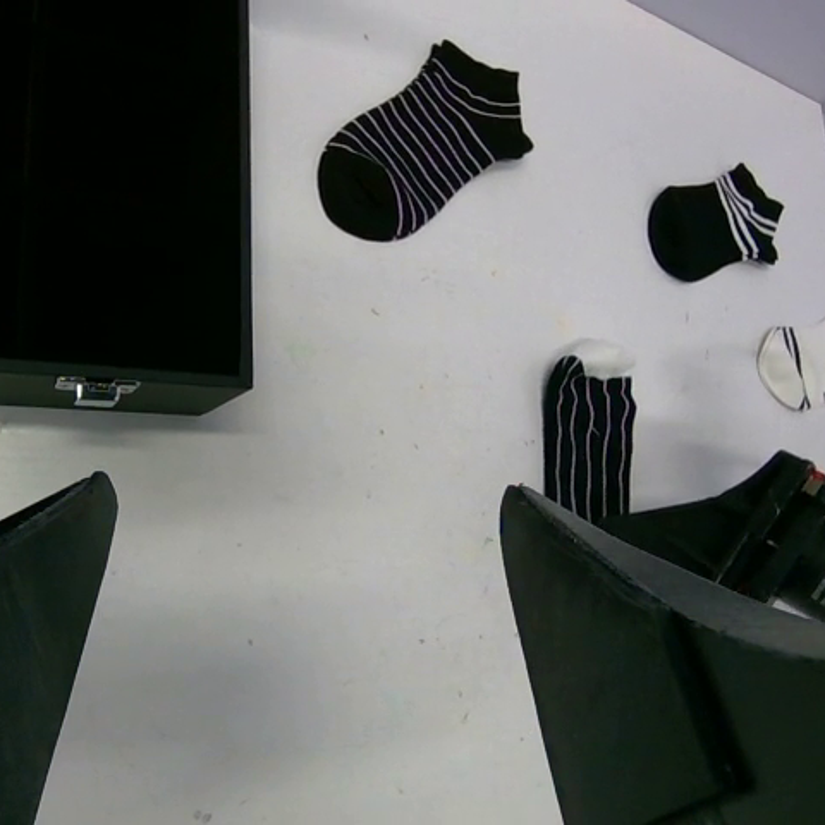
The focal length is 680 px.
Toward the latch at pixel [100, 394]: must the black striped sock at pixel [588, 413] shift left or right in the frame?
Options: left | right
left

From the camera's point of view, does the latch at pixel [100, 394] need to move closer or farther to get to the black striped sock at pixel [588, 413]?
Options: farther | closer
farther

